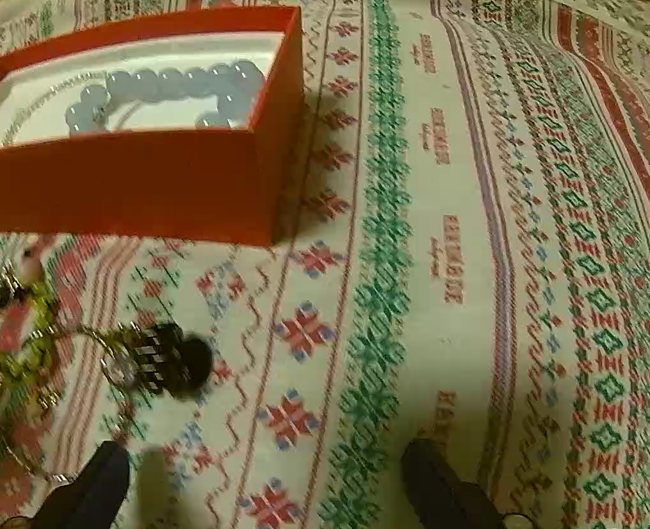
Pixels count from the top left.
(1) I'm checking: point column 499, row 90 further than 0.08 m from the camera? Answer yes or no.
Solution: Yes
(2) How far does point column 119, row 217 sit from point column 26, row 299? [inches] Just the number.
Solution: 2.2
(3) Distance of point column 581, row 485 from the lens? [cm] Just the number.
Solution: 9.9
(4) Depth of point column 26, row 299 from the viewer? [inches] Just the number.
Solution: 5.2
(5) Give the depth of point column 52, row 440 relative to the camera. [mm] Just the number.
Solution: 106
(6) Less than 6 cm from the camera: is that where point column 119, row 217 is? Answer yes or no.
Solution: No
